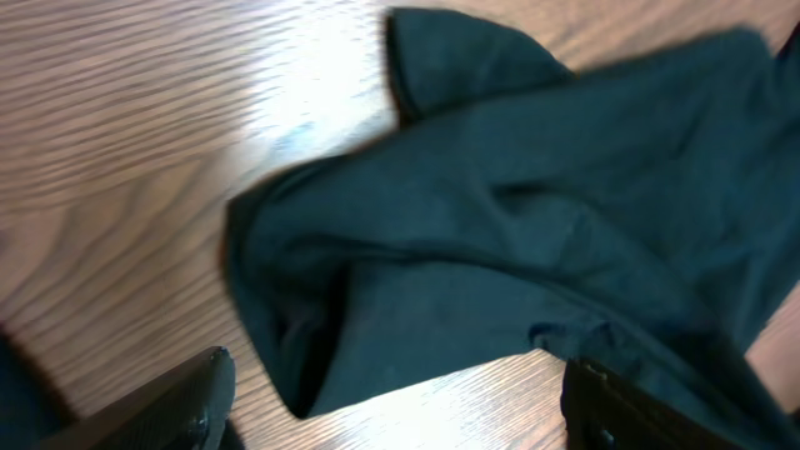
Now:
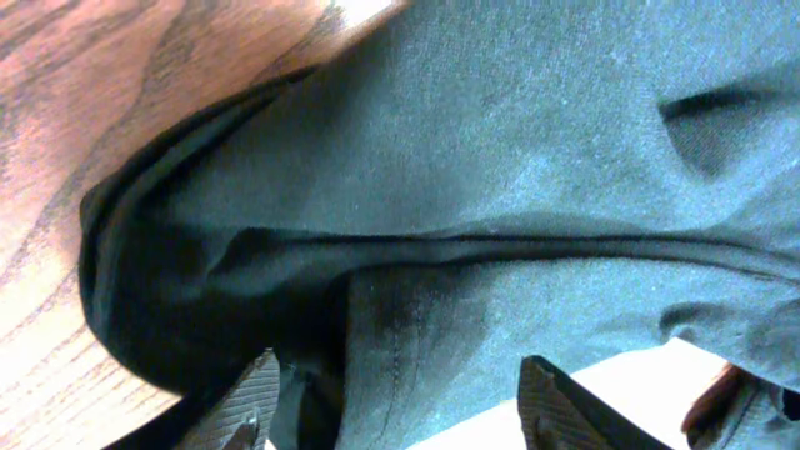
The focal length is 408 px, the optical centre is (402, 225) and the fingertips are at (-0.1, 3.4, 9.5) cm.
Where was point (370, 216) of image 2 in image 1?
[360, 230]
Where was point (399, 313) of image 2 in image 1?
[372, 286]
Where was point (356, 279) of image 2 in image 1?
[353, 264]
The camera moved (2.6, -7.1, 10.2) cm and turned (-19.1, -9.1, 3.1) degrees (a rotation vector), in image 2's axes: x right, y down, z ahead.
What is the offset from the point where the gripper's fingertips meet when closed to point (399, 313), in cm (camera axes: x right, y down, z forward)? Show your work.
In image 1: (372, 286)
Lens distortion: small
Corrected for the turn = (372, 286) rotated by (19.1, 9.1, -3.1) degrees = (437, 148)
Parallax in y = 148 − 313 = -165 px
Pixels from centre = 148 − 225 = -77 px
Depth = (focal length × move down − pixels from centre × move ahead) ÷ parallax = (408 × (-7.1) − (-77) × 10.2) ÷ (-165) = (-2896.8 − (-785.4)) ÷ (-165) = -2111.4 ÷ (-165) = 12.8 cm
Right of the camera = (x − centre x) × depth ÷ focal length = (399 − 402) × 12.8 ÷ 408 = -0.1 cm
Down from the camera = (y − centre y) × depth ÷ focal length = (313 − 225) × 12.8 ÷ 408 = 2.8 cm
From the fingertips = (right, down, depth) − fingertips = (-0.1, 2.8, 12.8) − (-0.1, 3.4, 9.5) = (0.0, -0.6, 3.3) cm
If I closed now, would that point be between the fingertips? no
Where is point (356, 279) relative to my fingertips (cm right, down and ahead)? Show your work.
In image 1: (353, 264)
Lens distortion: small
Corrected for the turn = (353, 264) rotated by (19.1, 9.1, -3.1) degrees = (417, 127)
Parallax in y = 127 − 279 = -152 px
Pixels from centre = 127 − 225 = -98 px
Depth = (focal length × move down − pixels from centre × move ahead) ÷ parallax = (408 × (-7.1) − (-98) × 10.2) ÷ (-152) = (-2896.8 − (-999.6)) ÷ (-152) = -1897.2 ÷ (-152) = 12.5 cm
Right of the camera = (x − centre x) × depth ÷ focal length = (356 − 402) × 12.5 ÷ 408 = -1.4 cm
Down from the camera = (y − centre y) × depth ÷ focal length = (279 − 225) × 12.5 ÷ 408 = 1.7 cm
From the fingertips = (right, down, depth) − fingertips = (-1.4, 1.7, 12.5) − (-0.1, 3.4, 9.5) = (-1.3, -1.7, 3.0) cm
If I closed now, would that point be between the fingertips? no
